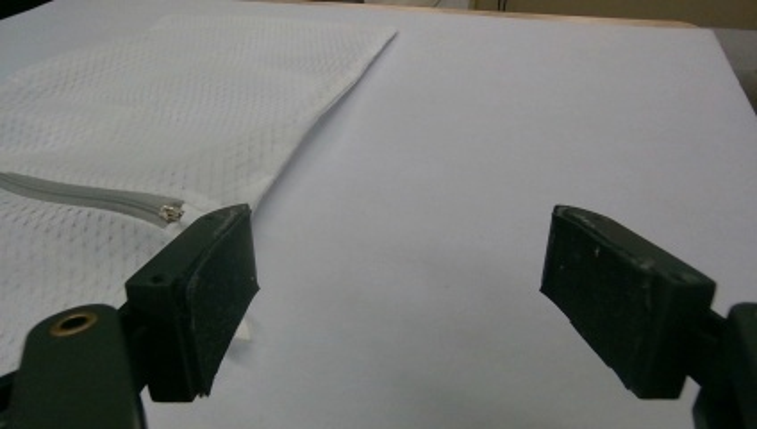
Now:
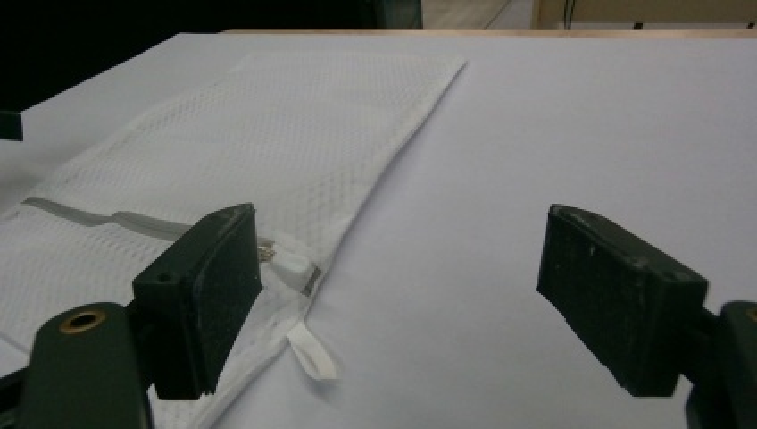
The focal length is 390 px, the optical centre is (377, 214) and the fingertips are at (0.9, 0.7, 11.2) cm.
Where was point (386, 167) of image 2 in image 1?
[311, 128]
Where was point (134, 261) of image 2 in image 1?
[17, 226]
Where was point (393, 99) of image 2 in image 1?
[321, 64]
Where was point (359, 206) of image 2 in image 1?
[281, 166]
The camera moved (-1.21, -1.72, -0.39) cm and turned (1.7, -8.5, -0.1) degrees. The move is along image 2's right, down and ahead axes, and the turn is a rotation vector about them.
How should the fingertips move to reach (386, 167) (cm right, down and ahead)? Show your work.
In image 1: (311, 128)
Lens distortion: small
Corrected for the turn = (311, 128) rotated by (-1.7, 8.5, 0.1) degrees = (370, 141)
Disparity in y = 141 − 167 = -26 px
Pixels from centre = 141 − 214 = -73 px
Depth = (focal length × move down − pixels from centre × move ahead) / disparity = (390 × (-1.72) − (-73) × (-0.39)) / (-26) = (-670.8 − 28.47) / (-26) = -699.27 / (-26) = 26.9 cm
Right of the camera = (x − centre x) × depth / focal length = (386 − 377) × 26.9 / 390 = 0.6 cm
Down from the camera = (y − centre y) × depth / focal length = (167 − 214) × 26.9 / 390 = -3.2 cm
Offset = (right, down, depth) − fingertips = (0.6, -3.2, 26.9) − (0.9, 0.7, 11.2) = (-0.3, -3.9, 15.7) cm
Between the fingers? no
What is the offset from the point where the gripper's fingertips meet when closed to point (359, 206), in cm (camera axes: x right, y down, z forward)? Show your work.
In image 1: (281, 166)
Lens distortion: small
Corrected for the turn = (281, 166) rotated by (-1.7, 8.5, 0.1) degrees = (341, 179)
Disparity in y = 179 − 206 = -27 px
Pixels from centre = 179 − 214 = -35 px
Depth = (focal length × move down − pixels from centre × move ahead) / disparity = (390 × (-1.72) − (-35) × (-0.39)) / (-27) = (-670.8 − 13.65) / (-27) = -684.45 / (-27) = 25.4 cm
Right of the camera = (x − centre x) × depth / focal length = (359 − 377) × 25.4 / 390 = -1.2 cm
Down from the camera = (y − centre y) × depth / focal length = (206 − 214) × 25.4 / 390 = -0.5 cm
Offset = (right, down, depth) − fingertips = (-1.2, -0.5, 25.4) − (0.9, 0.7, 11.2) = (-2.1, -1.2, 14.2) cm
Between the fingers? no
